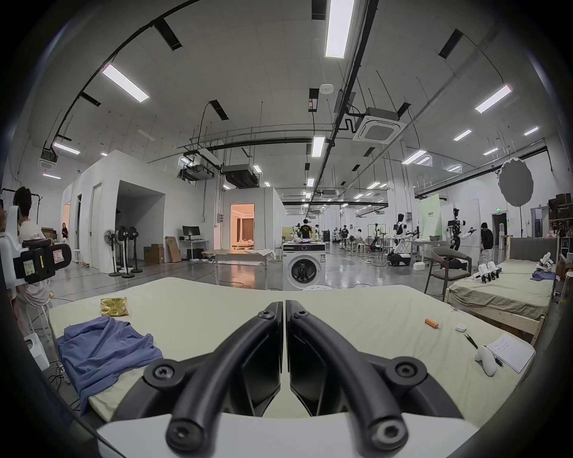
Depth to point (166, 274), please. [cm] Point (166, 274) sits about 345 centimeters away.
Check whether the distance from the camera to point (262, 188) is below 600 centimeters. no
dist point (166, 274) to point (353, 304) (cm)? ~431 centimeters
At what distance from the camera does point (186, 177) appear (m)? About 6.10 meters from the camera.
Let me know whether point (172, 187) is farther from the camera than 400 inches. no
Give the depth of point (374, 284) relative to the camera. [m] About 2.93 meters.
